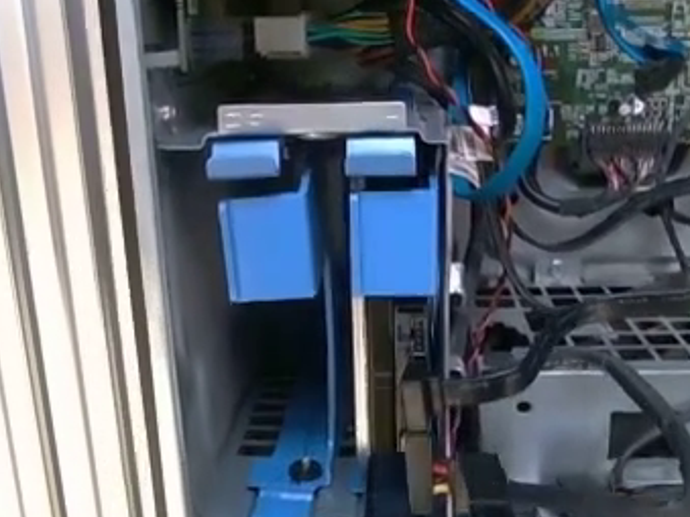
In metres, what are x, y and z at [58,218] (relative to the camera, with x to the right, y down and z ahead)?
(-0.129, -0.018, 0.365)

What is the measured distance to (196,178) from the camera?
20.7 cm

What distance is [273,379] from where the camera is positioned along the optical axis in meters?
0.31

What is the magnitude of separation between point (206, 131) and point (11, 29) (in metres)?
0.19

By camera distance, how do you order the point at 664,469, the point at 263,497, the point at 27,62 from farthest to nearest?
1. the point at 27,62
2. the point at 664,469
3. the point at 263,497

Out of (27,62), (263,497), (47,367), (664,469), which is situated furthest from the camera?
(47,367)

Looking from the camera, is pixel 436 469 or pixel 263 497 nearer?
pixel 436 469

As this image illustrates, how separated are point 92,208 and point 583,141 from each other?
0.703 feet

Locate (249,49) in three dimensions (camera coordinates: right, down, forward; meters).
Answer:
(-0.025, -0.054, 0.208)

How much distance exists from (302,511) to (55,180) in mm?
205

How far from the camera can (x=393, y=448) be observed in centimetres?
21.7

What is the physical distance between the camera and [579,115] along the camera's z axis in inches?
12.33

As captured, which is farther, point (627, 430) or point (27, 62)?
point (27, 62)

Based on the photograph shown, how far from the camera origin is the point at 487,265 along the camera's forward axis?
34.8 cm

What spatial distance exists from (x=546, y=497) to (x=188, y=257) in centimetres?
14.4

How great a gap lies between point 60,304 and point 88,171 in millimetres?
65

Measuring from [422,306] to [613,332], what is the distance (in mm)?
111

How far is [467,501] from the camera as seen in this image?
13.8cm

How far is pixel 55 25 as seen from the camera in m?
0.34

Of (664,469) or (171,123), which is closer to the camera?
(171,123)

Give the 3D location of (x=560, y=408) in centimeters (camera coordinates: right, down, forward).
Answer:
(7.1, 4.9, 26.5)

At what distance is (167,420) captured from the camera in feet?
0.66

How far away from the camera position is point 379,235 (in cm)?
19.3
